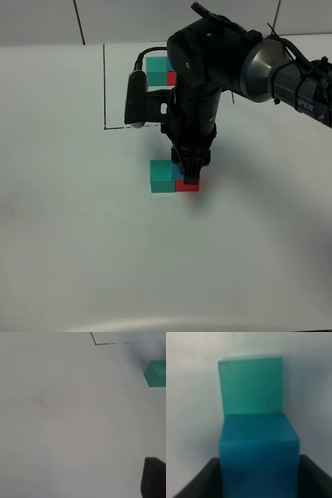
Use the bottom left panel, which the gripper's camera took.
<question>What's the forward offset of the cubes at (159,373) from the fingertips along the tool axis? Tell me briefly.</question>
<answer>It's 342 millimeters.</answer>
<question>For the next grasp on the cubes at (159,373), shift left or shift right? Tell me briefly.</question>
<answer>Right.</answer>
